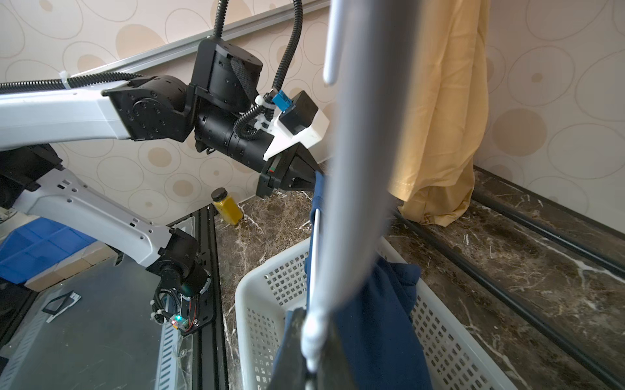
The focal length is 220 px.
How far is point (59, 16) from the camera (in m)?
0.443
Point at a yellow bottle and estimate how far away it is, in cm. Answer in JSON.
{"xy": [224, 203], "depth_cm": 61.6}
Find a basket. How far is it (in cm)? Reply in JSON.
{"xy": [272, 289], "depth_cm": 41.1}
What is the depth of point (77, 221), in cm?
34.2
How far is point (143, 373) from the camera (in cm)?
41.2
